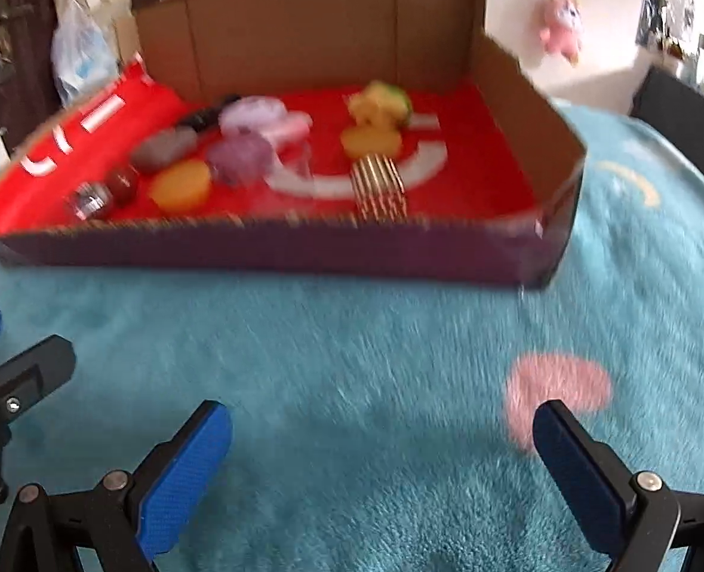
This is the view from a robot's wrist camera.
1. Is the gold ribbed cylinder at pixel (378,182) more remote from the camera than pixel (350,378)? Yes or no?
Yes.
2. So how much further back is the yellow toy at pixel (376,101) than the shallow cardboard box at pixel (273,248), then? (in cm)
8.9 cm.
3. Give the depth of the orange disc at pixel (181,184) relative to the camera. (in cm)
18.6 cm.
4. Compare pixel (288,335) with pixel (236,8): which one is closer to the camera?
Pixel (288,335).
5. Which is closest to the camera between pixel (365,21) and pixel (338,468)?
Pixel (338,468).
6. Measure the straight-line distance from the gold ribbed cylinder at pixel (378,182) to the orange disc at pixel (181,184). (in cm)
11.1 cm.
